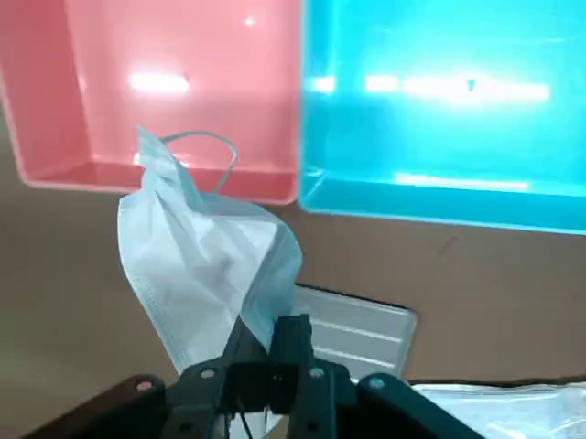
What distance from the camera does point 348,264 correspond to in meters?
0.463

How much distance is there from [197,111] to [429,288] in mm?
368

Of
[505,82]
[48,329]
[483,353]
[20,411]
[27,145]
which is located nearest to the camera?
[505,82]

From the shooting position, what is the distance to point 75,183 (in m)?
0.391

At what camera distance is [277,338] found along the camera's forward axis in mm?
130

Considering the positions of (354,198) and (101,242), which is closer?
(354,198)

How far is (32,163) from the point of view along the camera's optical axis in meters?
0.393

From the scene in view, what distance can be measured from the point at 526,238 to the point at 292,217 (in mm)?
276

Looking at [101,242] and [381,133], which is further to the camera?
[101,242]

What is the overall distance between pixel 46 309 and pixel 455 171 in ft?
2.248

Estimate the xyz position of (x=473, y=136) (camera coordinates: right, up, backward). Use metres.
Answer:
(0.193, 0.094, -0.382)

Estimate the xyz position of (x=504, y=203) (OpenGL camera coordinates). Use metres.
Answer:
(0.211, 0.020, -0.355)

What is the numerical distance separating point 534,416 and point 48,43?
74.1cm

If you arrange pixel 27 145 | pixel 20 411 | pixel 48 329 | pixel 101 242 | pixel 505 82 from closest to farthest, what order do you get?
pixel 505 82
pixel 27 145
pixel 101 242
pixel 48 329
pixel 20 411

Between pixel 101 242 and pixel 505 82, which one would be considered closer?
pixel 505 82

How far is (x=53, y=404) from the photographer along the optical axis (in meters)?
0.693

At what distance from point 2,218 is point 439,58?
0.677 m

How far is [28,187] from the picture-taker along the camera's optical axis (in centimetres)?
53.8

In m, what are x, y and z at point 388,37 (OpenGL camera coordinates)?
(0.098, 0.196, -0.371)

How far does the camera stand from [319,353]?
0.512 metres

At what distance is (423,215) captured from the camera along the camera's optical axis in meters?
0.324

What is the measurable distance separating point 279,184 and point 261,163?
6.0 cm

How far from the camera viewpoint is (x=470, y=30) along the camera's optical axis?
0.353 m
